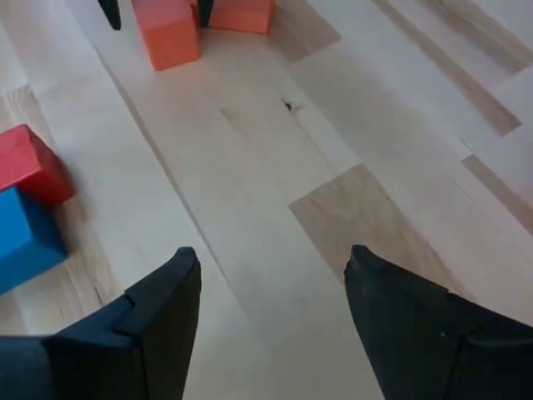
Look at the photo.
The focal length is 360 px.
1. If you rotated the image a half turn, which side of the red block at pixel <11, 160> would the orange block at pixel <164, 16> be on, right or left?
Left.
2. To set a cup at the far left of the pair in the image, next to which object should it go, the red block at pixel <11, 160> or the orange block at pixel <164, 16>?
The red block.
